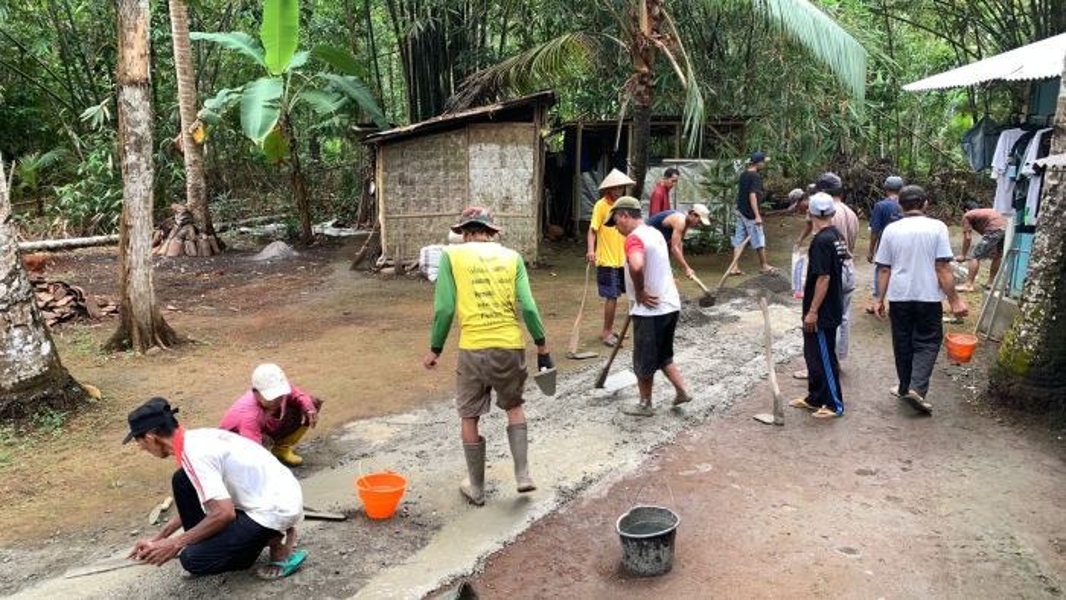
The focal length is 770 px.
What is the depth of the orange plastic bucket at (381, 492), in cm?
403.1
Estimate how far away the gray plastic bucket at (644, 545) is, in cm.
354.1
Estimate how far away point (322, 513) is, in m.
4.020
